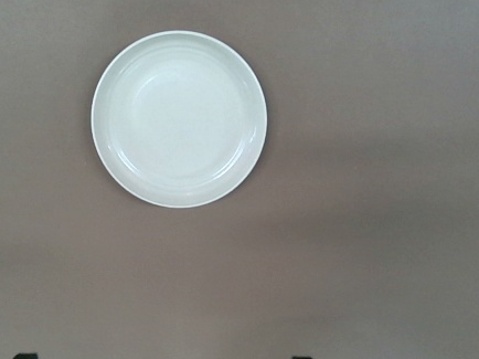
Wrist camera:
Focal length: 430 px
The true width of the plate seen at (180, 117) is 20 centimetres.
The plate seen at (180, 117) is at a depth of 50 centimetres.
